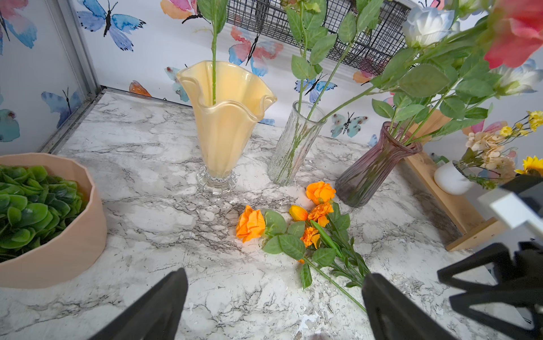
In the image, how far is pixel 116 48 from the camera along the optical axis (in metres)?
0.479

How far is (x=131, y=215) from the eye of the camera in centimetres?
34.4

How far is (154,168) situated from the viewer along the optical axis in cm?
41.4

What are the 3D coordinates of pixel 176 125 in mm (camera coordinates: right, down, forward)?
(-263, -121, 515)

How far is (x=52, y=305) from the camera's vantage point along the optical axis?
24.9 cm

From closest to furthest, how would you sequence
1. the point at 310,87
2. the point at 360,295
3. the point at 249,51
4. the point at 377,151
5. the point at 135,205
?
the point at 135,205, the point at 360,295, the point at 377,151, the point at 249,51, the point at 310,87

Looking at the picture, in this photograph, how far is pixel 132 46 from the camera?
1.576ft

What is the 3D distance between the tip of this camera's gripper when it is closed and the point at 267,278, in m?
0.289

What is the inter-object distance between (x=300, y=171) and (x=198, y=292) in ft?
1.221

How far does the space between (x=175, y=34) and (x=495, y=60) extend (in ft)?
1.934

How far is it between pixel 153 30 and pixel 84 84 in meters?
0.230

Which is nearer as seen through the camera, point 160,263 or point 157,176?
point 160,263

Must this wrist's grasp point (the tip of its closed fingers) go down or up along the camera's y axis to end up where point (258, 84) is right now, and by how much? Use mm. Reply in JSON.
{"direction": "up", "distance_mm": 196}

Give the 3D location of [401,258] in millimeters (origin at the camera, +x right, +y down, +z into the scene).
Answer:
(319, 199, 476)

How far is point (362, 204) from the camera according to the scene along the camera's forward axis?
1.704 feet

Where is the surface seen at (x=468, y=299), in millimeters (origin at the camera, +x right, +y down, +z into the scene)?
(194, 117, 189)

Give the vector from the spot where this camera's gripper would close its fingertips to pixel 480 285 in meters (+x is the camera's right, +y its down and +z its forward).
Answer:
(0.214, 0.058, 0.101)

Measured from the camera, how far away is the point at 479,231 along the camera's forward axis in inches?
19.38

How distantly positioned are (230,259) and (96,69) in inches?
23.18

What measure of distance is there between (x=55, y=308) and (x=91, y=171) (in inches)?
8.57

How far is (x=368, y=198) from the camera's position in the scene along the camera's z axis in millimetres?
500

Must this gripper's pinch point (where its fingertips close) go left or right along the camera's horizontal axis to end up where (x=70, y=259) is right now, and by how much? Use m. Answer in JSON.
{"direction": "left", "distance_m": 0.253}

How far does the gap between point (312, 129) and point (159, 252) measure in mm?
350

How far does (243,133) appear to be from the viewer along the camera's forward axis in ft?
1.004

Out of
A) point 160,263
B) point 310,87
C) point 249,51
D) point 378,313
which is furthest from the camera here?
point 310,87

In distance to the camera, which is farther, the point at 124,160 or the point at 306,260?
the point at 124,160

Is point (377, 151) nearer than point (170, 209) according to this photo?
No
